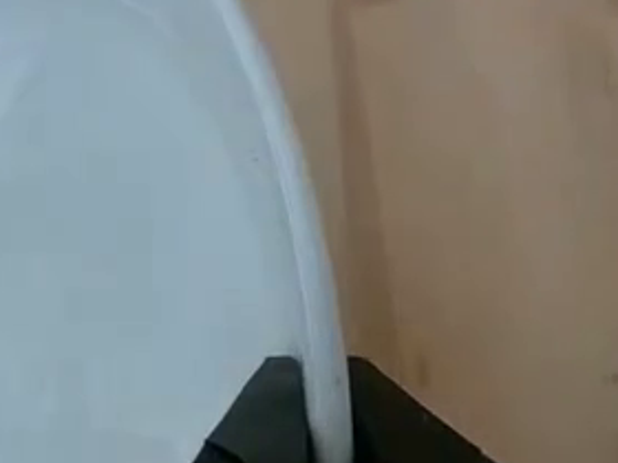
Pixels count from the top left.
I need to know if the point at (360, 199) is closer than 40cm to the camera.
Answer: yes
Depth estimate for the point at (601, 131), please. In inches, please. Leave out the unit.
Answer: 9.8
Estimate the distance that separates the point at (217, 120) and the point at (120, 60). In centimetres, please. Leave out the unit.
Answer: 3.4
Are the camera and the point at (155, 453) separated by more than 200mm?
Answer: no
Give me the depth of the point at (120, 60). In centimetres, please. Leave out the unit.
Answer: 14.6
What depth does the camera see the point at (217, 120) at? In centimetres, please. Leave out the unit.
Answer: 12.7
